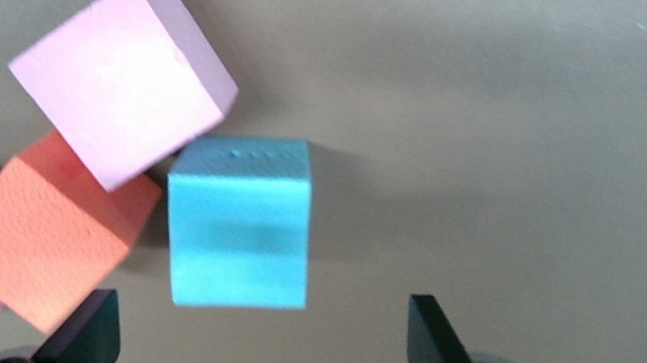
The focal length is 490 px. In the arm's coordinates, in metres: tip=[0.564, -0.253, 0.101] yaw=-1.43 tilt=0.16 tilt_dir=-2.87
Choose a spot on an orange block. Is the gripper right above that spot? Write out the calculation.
Orange block: pixel (42, 227)
Going straight down, the gripper lands at: (268, 250)
Offset right in the image: about -0.094 m
Offset up in the image: about 0.013 m
Image right, in the arm's axes = (cos(yaw), sin(yaw)) = (cos(-1.43), sin(-1.43)) = (0.140, -0.990)
Image up, in the arm's axes = (-sin(yaw), cos(yaw)) = (0.990, 0.140)
Move = offset right * image right + offset up * image up = -0.094 * (0.140, -0.990) + 0.013 * (0.990, 0.140) = (0.000, 0.095) m
Goal = tip + move = (0.564, -0.253) + (0.000, 0.095) = (0.564, -0.158) m
Length of the move = sqrt(0.000^2 + 0.095^2) = 0.095 m
Lined up (within 0.02 m)? 0.095 >= 0.02, so no
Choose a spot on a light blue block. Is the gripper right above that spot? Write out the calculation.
Light blue block: pixel (239, 224)
Going straight down, the gripper lands at: (268, 250)
Offset right in the image: about -0.011 m
Offset up in the image: about 0.013 m
Image right, in the arm's axes = (cos(yaw), sin(yaw)) = (cos(-1.43), sin(-1.43)) = (0.140, -0.990)
Image up, in the arm's axes = (-sin(yaw), cos(yaw)) = (0.990, 0.140)
Move = offset right * image right + offset up * image up = -0.011 * (0.140, -0.990) + 0.013 * (0.990, 0.140) = (0.011, 0.013) m
Goal = tip + move = (0.564, -0.253) + (0.011, 0.013) = (0.575, -0.240) m
Length of the move = sqrt(0.011^2 + 0.013^2) = 0.017 m
Lined up (within 0.02 m)? 0.017 < 0.02, so yes
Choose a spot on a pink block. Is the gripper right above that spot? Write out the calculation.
Pink block: pixel (122, 80)
Going straight down, the gripper lands at: (268, 250)
Offset right in the image: about -0.054 m
Offset up in the image: about 0.074 m
Image right, in the arm's axes = (cos(yaw), sin(yaw)) = (cos(-1.43), sin(-1.43)) = (0.140, -0.990)
Image up, in the arm's axes = (-sin(yaw), cos(yaw)) = (0.990, 0.140)
Move = offset right * image right + offset up * image up = -0.054 * (0.140, -0.990) + 0.074 * (0.990, 0.140) = (0.066, 0.064) m
Goal = tip + move = (0.564, -0.253) + (0.066, 0.064) = (0.630, -0.189) m
Length of the move = sqrt(0.066^2 + 0.064^2) = 0.092 m
Lined up (within 0.02 m)? 0.092 >= 0.02, so no
